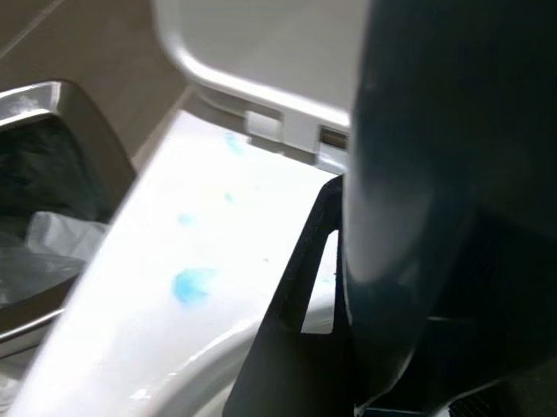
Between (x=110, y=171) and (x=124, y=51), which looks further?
(x=124, y=51)

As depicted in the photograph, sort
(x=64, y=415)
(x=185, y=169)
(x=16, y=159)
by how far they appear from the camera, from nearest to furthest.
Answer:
1. (x=64, y=415)
2. (x=185, y=169)
3. (x=16, y=159)

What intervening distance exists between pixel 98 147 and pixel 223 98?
0.231m

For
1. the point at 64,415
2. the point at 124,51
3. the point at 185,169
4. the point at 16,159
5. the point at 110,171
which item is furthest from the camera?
the point at 124,51

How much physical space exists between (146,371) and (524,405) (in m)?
0.187

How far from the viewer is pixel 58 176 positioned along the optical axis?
558 mm

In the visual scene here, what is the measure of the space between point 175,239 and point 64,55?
1.535ft

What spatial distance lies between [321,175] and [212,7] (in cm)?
10.0

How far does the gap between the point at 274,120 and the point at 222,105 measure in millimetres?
34

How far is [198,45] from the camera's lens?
24.3 cm

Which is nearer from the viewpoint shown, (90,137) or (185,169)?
(185,169)

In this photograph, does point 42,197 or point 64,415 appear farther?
point 42,197

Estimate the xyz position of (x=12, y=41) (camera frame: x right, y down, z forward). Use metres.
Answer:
(-0.277, -0.178, 0.559)

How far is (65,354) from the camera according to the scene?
0.231 m

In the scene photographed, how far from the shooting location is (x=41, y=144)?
52.2 cm

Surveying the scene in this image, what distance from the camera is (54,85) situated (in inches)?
19.02

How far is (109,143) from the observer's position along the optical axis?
0.454 metres

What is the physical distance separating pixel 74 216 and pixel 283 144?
0.387 metres

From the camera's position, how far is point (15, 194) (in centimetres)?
55.0

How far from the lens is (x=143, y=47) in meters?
0.741

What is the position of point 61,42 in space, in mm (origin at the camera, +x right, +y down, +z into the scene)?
(-251, -196, 615)

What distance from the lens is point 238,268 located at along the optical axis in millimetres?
244

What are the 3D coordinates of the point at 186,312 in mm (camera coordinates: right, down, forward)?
(-42, 49, 236)
